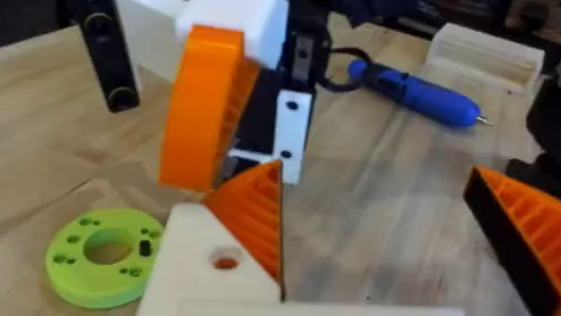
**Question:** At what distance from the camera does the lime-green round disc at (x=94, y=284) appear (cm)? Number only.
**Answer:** 29.0

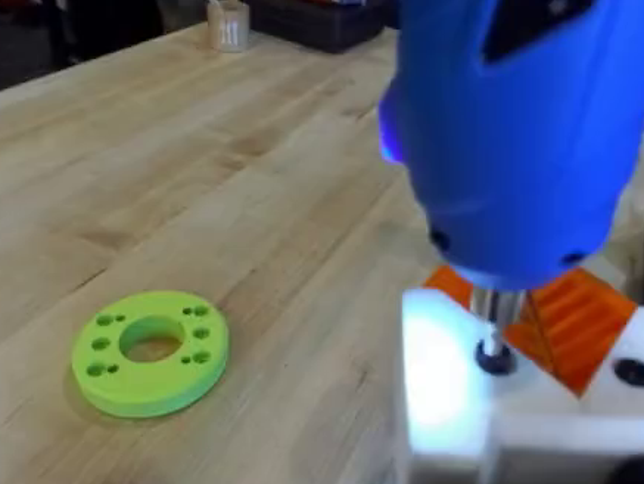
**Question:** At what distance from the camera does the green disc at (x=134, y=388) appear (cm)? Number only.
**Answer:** 29.3

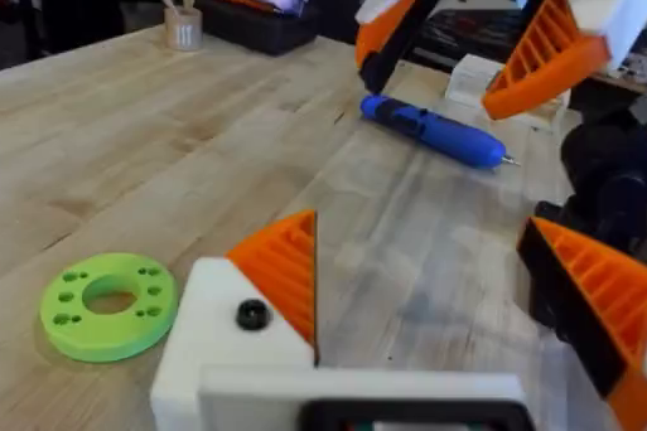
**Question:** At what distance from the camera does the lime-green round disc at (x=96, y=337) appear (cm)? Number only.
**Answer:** 28.9

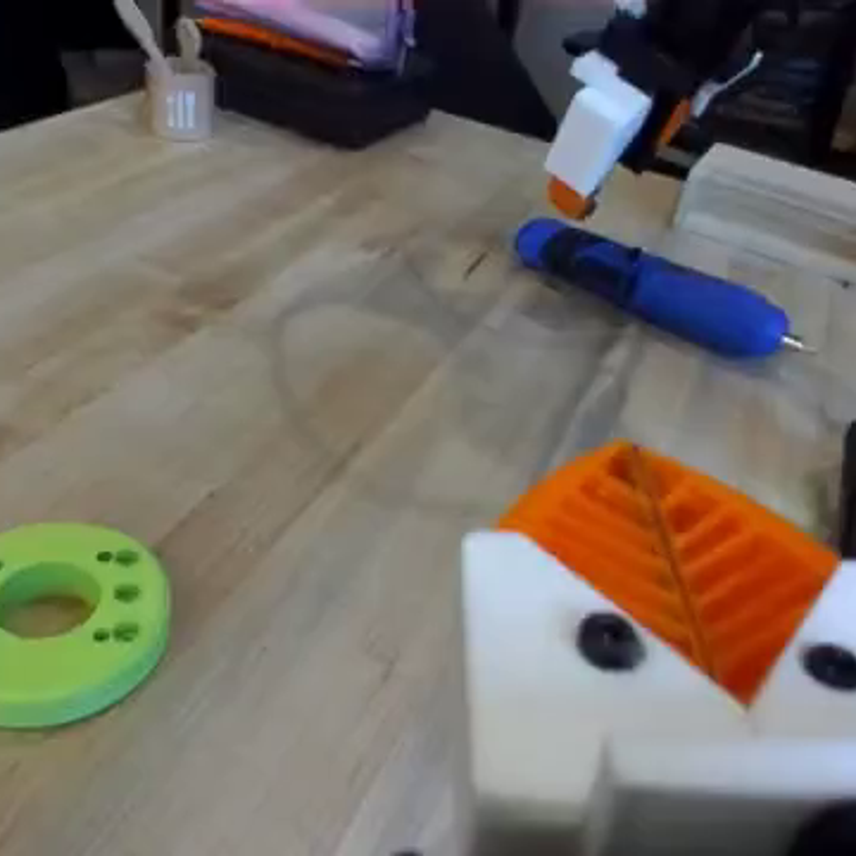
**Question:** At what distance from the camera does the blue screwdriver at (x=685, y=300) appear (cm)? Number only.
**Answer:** 58.2

